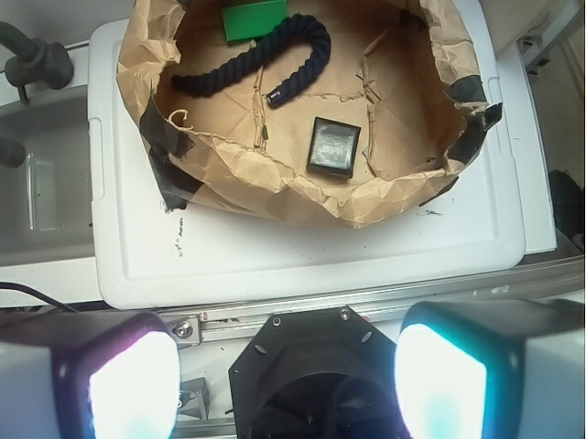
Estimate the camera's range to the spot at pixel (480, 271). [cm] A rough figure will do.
27
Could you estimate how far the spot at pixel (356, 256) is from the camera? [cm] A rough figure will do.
27
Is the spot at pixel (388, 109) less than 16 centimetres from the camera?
No.
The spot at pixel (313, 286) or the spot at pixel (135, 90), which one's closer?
spot at pixel (135, 90)
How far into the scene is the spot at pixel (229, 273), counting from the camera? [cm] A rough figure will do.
28
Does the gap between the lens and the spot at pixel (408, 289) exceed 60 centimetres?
No.
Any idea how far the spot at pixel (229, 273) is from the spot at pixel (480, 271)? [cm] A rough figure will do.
23
